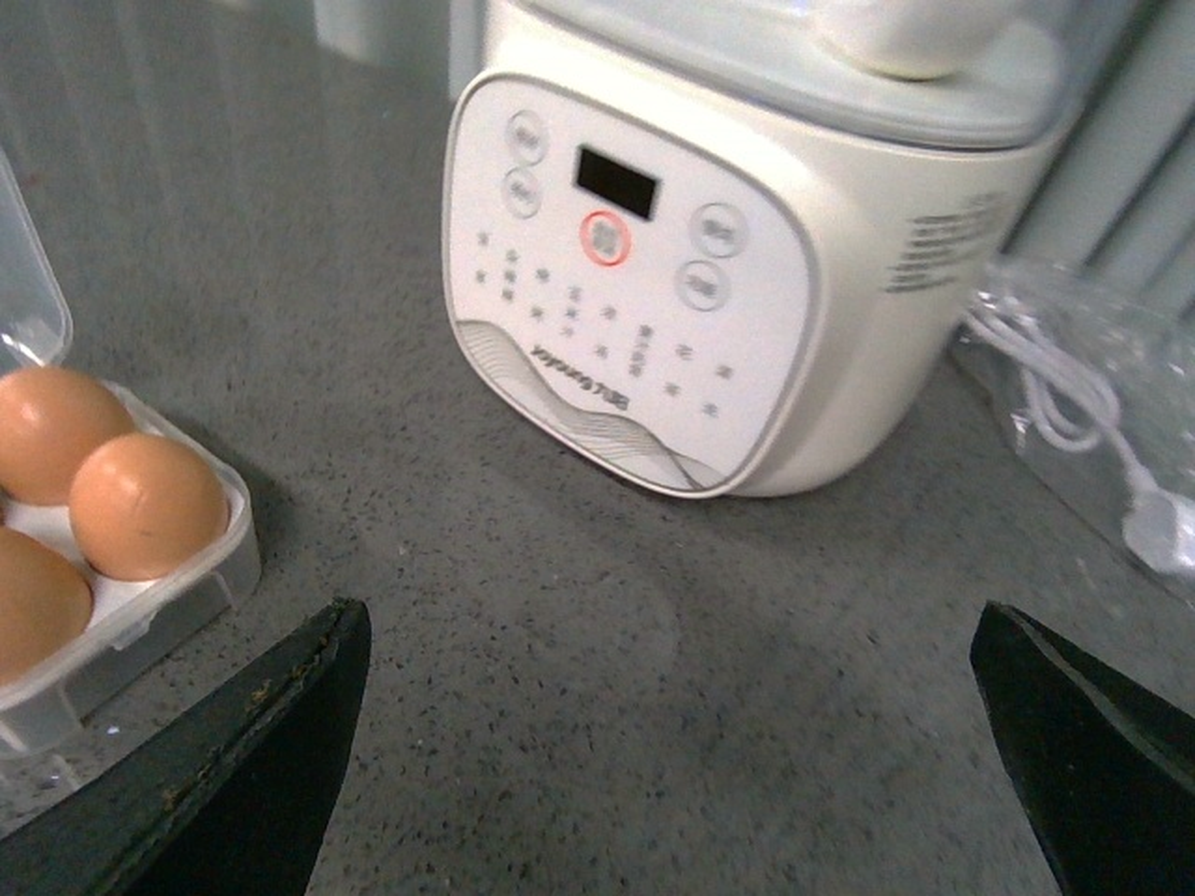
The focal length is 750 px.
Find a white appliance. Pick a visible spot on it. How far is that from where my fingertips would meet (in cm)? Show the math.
Where the fingertips would meet: at (657, 624), depth ≈ 10.0 cm
White appliance: at (723, 232), depth ≈ 21.5 cm
Forward = object depth − fingertip depth = 21.5 − 10.0 = 11.5 cm
Right of the fingertips ≈ 2.8 cm
Down from the fingertips ≈ -8.8 cm
Straight-line distance = √(forward² + right² + down²) = √(11.5² + 2.8² + (-8.8)²) = 14.7 cm
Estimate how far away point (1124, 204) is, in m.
0.388
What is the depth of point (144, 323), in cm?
34.7
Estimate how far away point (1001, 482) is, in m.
0.360
